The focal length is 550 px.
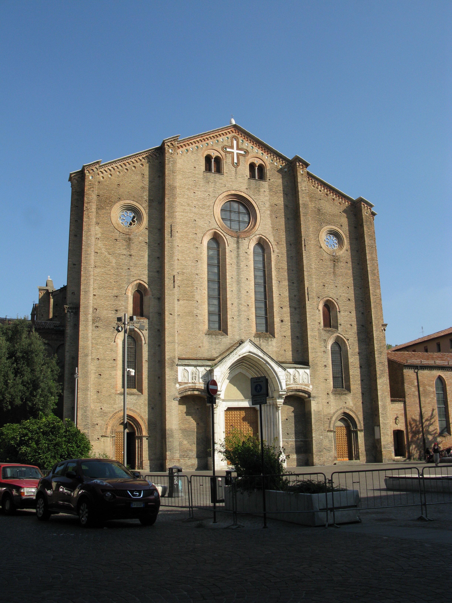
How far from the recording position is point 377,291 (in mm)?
32781

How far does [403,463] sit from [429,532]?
886 inches

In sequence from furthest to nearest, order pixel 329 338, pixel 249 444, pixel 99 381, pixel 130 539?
pixel 329 338
pixel 99 381
pixel 249 444
pixel 130 539

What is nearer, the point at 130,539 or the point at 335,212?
the point at 130,539

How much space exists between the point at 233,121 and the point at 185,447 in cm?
1926

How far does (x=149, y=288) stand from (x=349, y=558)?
22.0 m

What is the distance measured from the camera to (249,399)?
29594 mm

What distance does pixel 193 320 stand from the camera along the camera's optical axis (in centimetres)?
2862

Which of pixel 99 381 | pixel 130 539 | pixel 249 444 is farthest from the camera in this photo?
pixel 99 381

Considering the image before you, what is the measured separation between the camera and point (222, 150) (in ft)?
105

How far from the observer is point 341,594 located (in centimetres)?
587

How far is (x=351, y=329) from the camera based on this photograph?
105 feet

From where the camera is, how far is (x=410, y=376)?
34.1 meters

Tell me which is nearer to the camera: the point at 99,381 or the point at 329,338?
the point at 99,381

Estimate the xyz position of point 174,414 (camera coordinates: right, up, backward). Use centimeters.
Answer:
(-251, -547, -2662)

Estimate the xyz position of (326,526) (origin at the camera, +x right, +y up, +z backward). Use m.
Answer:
(1.96, -4.39, -10.72)

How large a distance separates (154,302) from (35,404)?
7578 millimetres

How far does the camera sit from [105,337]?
88.6 feet

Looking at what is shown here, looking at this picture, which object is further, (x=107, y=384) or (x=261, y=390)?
(x=107, y=384)

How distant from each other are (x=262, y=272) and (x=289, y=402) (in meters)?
7.39

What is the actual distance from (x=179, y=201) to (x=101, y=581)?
986 inches

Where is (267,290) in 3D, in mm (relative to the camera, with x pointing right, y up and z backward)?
(2342, 605, -30797)

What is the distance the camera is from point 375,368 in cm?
3139
